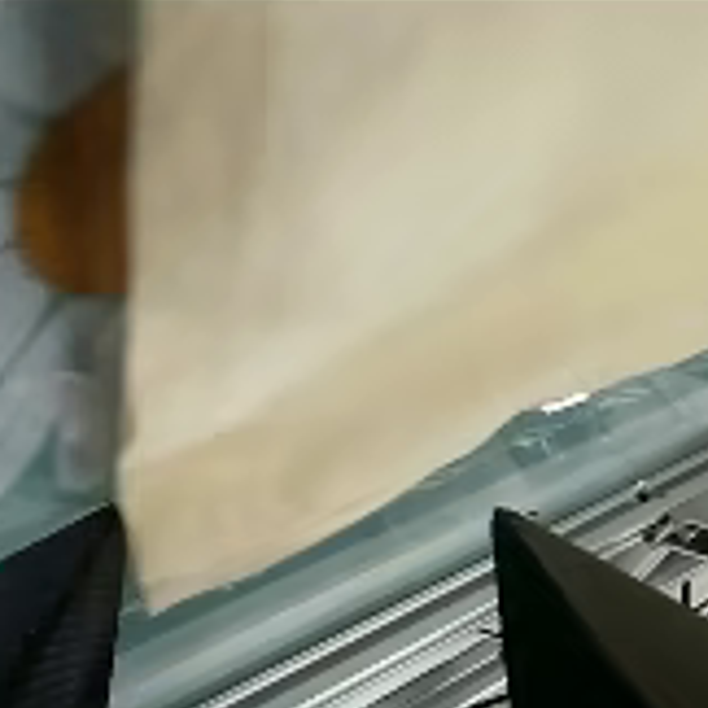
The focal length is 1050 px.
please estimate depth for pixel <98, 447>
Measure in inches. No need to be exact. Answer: 6 inches, roughly.
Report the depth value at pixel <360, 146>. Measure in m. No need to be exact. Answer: The depth is 0.14 meters.
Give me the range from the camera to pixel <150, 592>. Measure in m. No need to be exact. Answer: It's about 0.21 meters away.
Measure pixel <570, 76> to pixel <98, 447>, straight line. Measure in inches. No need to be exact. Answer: About 4 inches apart.
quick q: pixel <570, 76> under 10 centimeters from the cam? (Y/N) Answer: N.
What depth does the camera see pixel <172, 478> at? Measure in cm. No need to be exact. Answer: It's about 18 centimeters away.
